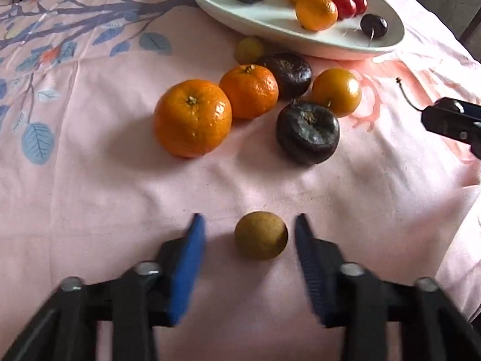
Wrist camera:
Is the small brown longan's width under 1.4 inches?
Yes.
